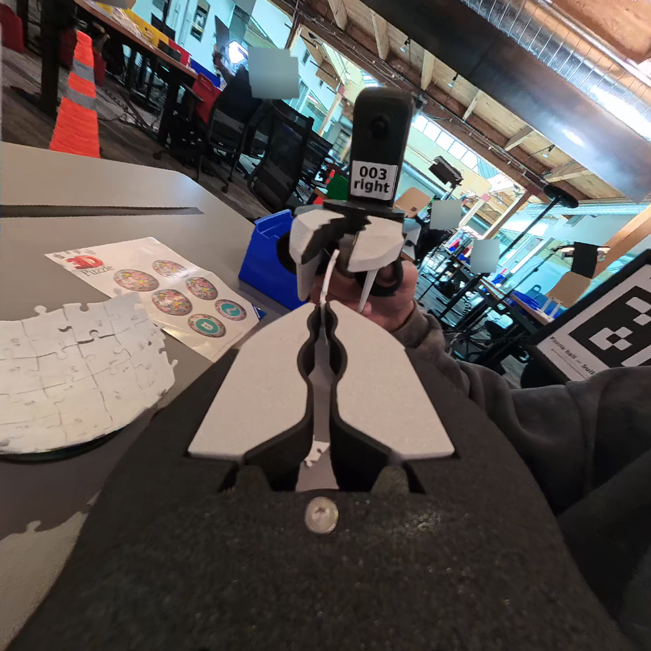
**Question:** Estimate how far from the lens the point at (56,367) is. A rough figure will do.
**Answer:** about 0.21 m

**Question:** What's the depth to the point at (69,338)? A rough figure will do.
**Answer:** about 0.21 m

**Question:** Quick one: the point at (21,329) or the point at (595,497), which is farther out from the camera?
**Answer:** the point at (595,497)

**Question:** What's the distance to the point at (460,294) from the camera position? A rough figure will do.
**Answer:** about 4.00 m

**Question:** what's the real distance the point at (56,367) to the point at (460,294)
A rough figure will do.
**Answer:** about 4.40 m

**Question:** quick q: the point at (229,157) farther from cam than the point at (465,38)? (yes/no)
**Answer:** yes

